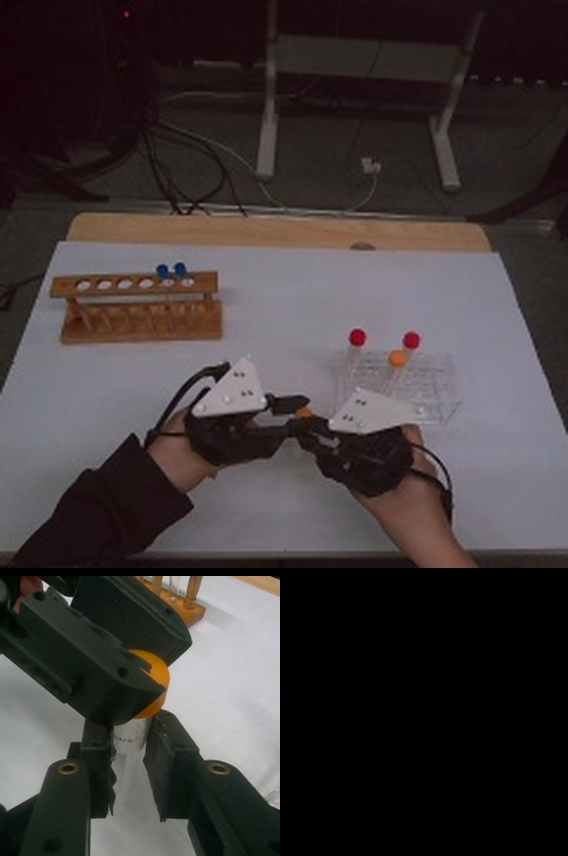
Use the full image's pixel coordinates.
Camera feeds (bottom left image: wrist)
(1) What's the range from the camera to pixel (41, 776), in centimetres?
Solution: around 20.3 cm
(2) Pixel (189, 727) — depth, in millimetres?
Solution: around 252 mm
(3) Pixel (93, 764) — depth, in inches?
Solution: around 3.0 in
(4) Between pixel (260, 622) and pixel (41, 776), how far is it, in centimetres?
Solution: around 34.3 cm
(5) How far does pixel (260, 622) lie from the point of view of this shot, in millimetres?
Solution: around 367 mm
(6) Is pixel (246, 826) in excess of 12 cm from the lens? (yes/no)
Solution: no
